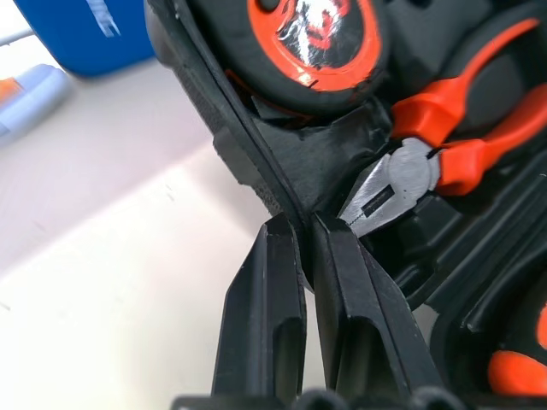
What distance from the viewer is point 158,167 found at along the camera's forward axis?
232 millimetres

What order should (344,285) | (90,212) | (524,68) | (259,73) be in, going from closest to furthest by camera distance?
1. (344,285)
2. (259,73)
3. (524,68)
4. (90,212)

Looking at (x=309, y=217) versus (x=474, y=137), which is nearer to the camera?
(x=309, y=217)

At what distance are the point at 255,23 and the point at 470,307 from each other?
110mm

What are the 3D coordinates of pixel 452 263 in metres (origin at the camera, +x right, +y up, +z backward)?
(0.061, -0.019, -0.114)

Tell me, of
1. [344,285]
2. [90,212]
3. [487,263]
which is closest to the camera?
[344,285]

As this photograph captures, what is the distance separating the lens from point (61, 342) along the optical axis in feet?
0.51

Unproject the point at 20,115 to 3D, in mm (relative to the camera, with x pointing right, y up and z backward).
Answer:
(-262, 94, -345)

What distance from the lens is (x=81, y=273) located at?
182mm

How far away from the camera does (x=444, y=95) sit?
12.3 centimetres

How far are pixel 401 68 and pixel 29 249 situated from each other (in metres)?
0.23

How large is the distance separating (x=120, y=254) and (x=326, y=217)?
5.25 inches

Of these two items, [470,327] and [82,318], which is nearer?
[470,327]

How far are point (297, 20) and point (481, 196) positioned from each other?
92 mm

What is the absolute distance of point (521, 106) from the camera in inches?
5.53

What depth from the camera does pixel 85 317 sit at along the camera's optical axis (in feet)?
0.53

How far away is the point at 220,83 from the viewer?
89mm

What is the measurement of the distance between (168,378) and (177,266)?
53 mm

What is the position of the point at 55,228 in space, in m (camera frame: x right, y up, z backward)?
(-0.142, -0.014, -0.217)

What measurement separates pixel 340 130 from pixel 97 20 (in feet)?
1.25

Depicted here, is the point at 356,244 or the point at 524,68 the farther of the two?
the point at 524,68

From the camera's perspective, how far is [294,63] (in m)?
0.10

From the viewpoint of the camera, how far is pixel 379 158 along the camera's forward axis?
0.378 feet
